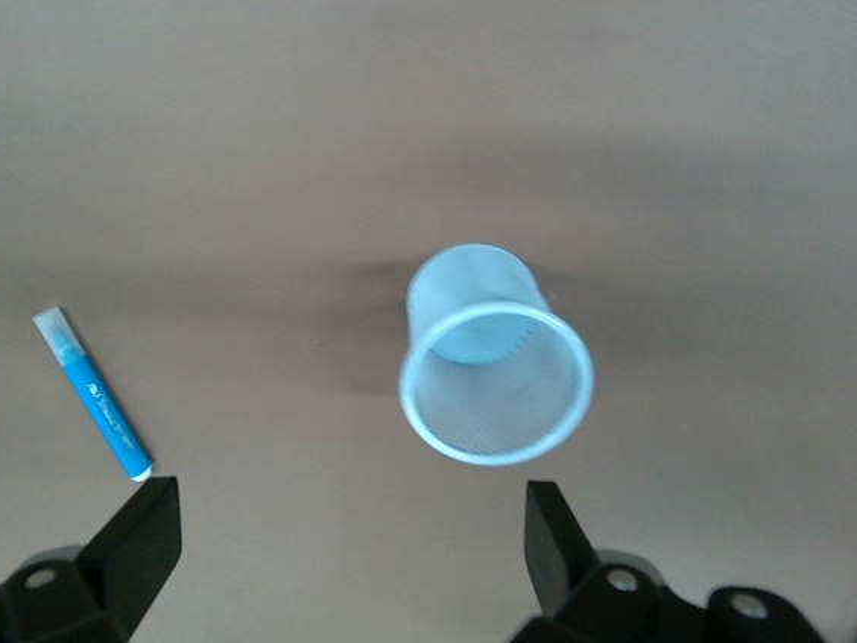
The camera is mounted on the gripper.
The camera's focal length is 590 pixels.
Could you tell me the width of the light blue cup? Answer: 8.4 centimeters.
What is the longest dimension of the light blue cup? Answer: 12.2 centimeters.
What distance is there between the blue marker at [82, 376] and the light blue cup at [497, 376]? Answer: 26.4 centimeters.
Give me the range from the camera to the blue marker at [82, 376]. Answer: 37.7 centimeters.
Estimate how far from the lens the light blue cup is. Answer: 35.7 centimeters.
